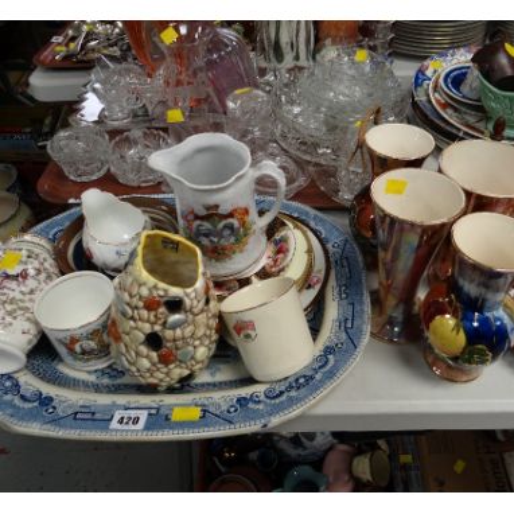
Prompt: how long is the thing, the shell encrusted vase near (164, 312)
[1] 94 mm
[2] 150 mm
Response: [2] 150 mm

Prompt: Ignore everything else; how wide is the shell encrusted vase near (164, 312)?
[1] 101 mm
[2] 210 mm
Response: [1] 101 mm

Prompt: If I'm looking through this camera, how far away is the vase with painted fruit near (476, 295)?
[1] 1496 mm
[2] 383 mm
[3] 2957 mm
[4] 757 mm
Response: [4] 757 mm

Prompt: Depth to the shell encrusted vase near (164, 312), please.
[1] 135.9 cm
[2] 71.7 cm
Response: [2] 71.7 cm

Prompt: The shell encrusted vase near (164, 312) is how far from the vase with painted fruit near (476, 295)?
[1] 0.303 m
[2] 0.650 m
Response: [1] 0.303 m

